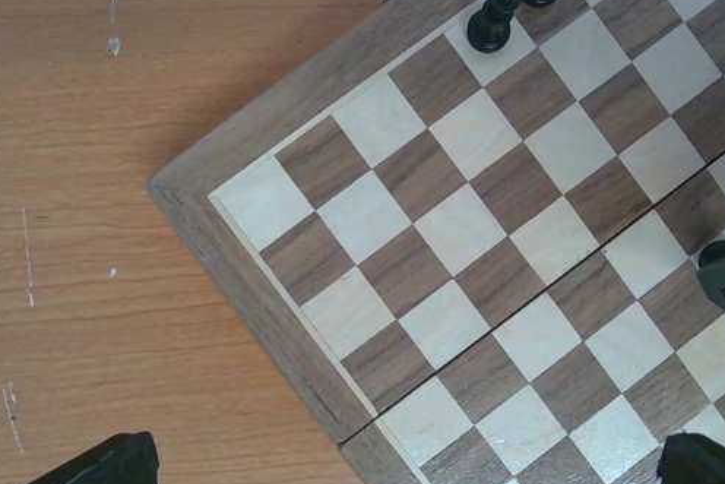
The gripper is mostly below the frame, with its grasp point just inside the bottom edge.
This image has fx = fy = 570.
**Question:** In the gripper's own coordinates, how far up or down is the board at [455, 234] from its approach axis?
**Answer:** It's 0.023 m down.

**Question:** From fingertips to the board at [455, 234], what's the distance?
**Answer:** About 0.165 m straight-line.

